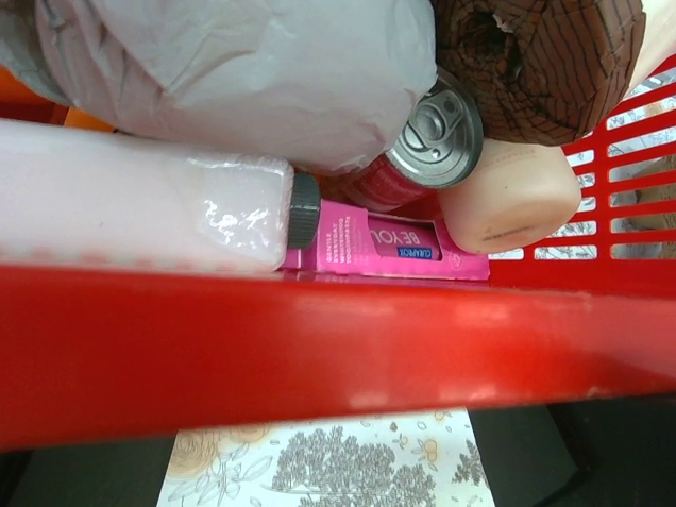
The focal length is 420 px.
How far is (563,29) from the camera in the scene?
0.516 feet

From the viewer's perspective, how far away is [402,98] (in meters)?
0.161

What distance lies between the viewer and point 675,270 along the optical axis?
193 millimetres

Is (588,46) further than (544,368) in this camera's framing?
Yes

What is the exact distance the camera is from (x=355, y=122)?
0.153m

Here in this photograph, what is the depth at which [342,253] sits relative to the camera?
217 millimetres

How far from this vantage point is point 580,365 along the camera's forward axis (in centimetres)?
7.3

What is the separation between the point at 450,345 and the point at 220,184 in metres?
0.097

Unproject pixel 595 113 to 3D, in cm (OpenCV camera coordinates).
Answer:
(10.8, -5.9, 17.5)

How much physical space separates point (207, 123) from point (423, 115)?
12.3 cm

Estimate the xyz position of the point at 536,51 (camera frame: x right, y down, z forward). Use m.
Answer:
(0.081, -0.083, 0.171)

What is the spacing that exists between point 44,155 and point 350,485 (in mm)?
271

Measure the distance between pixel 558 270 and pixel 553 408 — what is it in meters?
0.186

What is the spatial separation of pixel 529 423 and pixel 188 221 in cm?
10.6

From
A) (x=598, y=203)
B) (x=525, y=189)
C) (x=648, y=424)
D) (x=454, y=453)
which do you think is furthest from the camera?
(x=454, y=453)

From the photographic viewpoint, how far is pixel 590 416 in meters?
0.071

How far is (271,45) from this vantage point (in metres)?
0.118

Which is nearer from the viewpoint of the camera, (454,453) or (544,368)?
(544,368)

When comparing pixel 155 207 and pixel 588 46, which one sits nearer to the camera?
pixel 155 207

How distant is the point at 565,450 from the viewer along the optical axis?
0.252ft

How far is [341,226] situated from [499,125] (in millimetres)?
97

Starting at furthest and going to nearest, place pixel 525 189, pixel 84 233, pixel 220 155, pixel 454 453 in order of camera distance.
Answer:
pixel 454 453 > pixel 525 189 > pixel 220 155 > pixel 84 233

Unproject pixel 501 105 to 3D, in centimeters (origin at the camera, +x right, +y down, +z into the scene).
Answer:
(8.0, -7.2, 20.5)
